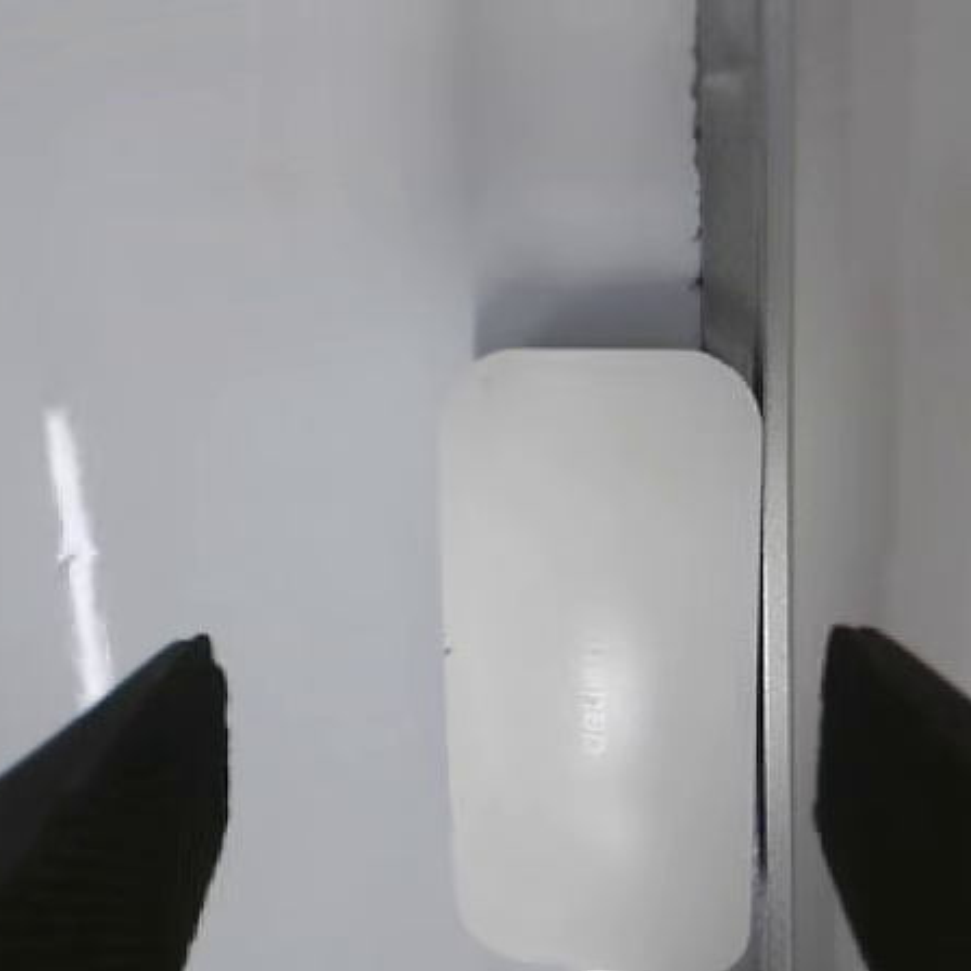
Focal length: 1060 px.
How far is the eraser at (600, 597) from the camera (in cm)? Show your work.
True span ≈ 13.1 cm
Endpoints: (600, 352), (600, 969)
Span in the image = 969 − 352 = 617 px
Depth = focal length × true span ÷ span in the image = 1060 × 13.1 ÷ 617 = 22.5 cm
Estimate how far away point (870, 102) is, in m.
0.20
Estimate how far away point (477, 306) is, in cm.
22.4
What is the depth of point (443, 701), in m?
0.25
